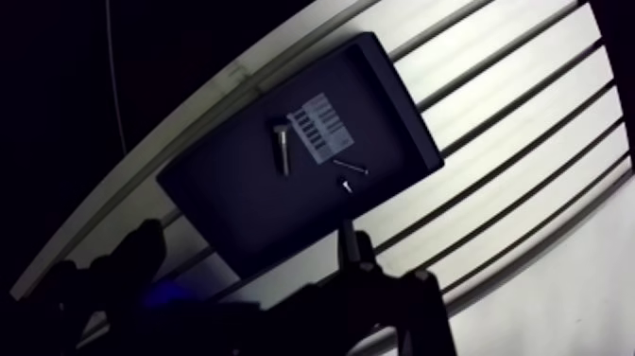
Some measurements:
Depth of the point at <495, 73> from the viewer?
286 mm
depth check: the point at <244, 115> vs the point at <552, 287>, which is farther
the point at <552, 287>
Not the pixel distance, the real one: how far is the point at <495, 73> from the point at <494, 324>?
307 mm
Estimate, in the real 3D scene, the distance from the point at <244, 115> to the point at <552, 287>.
421 mm
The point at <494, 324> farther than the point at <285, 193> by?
79 mm
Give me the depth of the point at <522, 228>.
353 mm
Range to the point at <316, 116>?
292 mm
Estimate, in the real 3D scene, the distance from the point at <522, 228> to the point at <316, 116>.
259 mm
